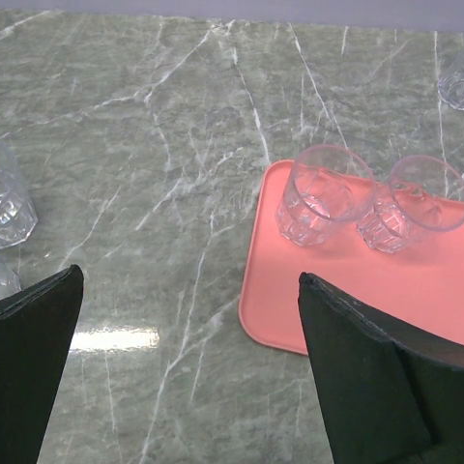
Q1. How far would the fingers have to move in a straight line to touch the tray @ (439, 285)? Reply in plain English.
A1. 38.8cm in a straight line.

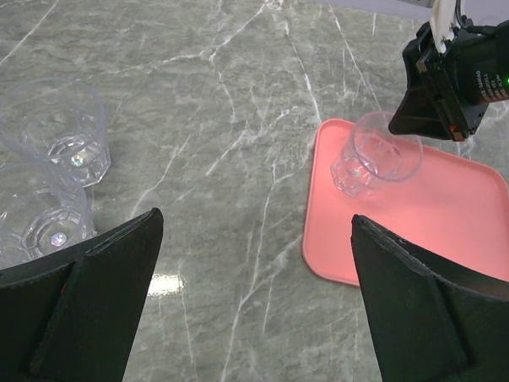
Q2. How far would the fingers have to move in a straight line to touch the tray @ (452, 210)? Reply in plain English.
A2. 40.6cm in a straight line.

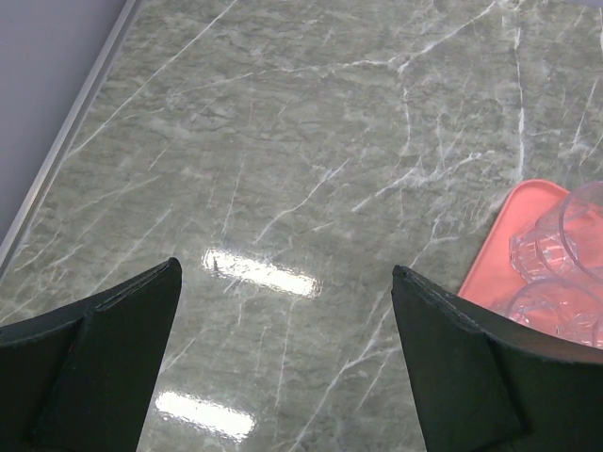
Q3. How far would the fingers have to move in a straight line to touch the tray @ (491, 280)? Reply in plain English.
A3. 28.1cm in a straight line.

